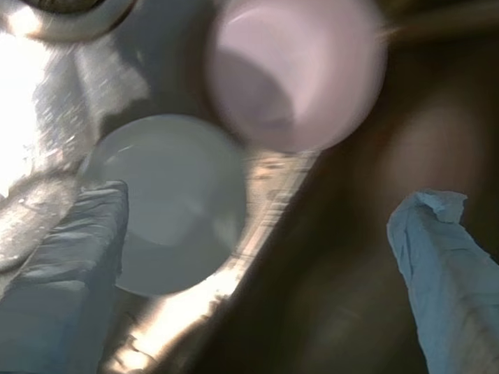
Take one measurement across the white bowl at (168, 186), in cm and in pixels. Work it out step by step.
Physical span ≈ 13.8 cm
Edge pixels: (145, 118), (200, 280)
Span in the image = √((200 - 145)² + (280 - 118)²) = 171 px
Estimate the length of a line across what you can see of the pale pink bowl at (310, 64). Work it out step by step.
Physical span ≈ 13.9 cm
Edge pixels: (207, 64), (384, 64)
Span in the image = 384 - 207 = 177 px
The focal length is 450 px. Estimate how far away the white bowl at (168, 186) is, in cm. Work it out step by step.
Distance from the camera = focal length · physical span / span in the image = 450 · 13.8 / 171 = 36.3 cm
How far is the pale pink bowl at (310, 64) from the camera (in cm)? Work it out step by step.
Distance from the camera = focal length · physical span / span in the image = 450 · 13.9 / 177 = 35.3 cm
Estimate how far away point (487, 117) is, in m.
0.253
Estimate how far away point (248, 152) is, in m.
0.376
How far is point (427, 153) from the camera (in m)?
0.278
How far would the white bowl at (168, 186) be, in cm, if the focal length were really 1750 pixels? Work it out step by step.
Distance from the camera = focal length · physical span / span in the image = 1750 · 13.8 / 171 = 141.2 cm
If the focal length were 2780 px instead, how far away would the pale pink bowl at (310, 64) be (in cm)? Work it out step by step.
Distance from the camera = focal length · physical span / span in the image = 2780 · 13.9 / 177 = 218.3 cm
